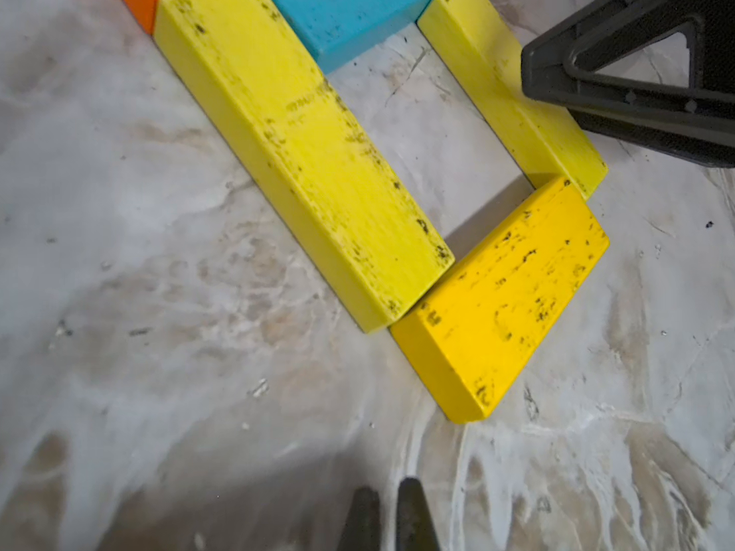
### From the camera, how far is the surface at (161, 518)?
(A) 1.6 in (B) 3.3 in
(B)

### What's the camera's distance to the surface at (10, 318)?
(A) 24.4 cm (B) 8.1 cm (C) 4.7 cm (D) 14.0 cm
(B)

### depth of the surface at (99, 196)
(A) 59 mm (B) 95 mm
(B)

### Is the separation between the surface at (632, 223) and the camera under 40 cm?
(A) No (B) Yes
(B)

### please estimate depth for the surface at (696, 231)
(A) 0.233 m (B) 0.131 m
(A)

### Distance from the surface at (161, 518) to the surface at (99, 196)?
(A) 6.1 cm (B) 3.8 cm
(A)

